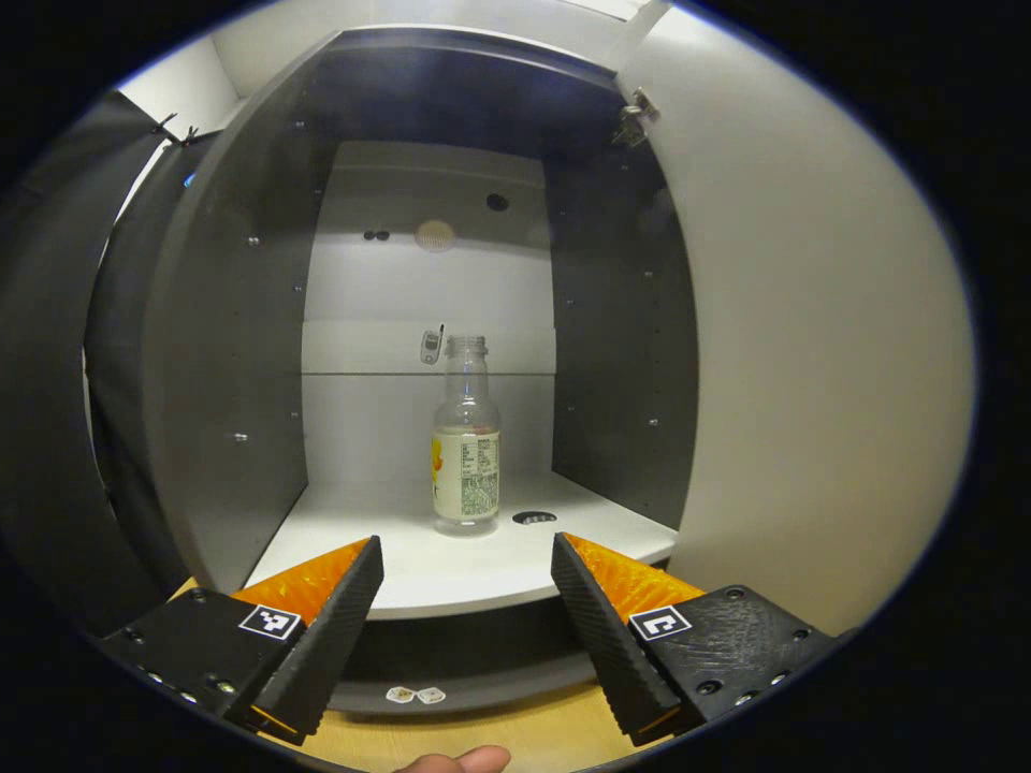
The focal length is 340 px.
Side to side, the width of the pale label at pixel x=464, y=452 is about 0.057 m.
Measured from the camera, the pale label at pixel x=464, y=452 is 0.274 m away.
